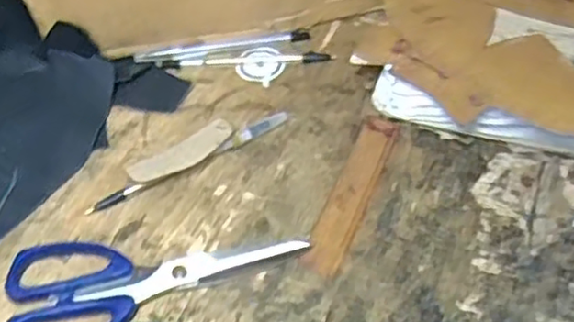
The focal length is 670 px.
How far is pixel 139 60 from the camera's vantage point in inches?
21.66

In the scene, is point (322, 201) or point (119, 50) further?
point (119, 50)

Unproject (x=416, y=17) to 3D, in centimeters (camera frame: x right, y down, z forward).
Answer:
(9.6, -10.7, 50.4)

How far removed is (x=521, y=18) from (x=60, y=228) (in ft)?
1.15

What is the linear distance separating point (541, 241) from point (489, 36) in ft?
0.47

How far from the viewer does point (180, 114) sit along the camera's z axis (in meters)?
0.52

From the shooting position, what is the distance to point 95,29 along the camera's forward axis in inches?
20.43

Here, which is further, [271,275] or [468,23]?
[468,23]

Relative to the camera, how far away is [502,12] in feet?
1.59

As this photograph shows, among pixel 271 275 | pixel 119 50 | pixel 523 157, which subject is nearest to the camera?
pixel 271 275

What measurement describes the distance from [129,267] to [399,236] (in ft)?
0.56

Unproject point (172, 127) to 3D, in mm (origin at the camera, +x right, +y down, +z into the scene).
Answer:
(-88, -25, 507)

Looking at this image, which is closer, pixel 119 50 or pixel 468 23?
pixel 468 23

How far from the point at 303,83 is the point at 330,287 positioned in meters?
0.18

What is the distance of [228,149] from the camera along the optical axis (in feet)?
1.59

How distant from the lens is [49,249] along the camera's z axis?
43.6 centimetres

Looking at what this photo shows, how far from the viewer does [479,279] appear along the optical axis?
41.5 cm

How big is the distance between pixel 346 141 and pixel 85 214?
191 mm

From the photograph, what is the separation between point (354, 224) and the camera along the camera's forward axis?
1.457 ft

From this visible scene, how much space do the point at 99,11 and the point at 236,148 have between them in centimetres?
15.2

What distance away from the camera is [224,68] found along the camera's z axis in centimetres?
54.3

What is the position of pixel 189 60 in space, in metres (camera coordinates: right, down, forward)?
(-0.081, -0.083, 0.548)

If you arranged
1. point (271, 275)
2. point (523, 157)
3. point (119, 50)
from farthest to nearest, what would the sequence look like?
point (119, 50) → point (523, 157) → point (271, 275)
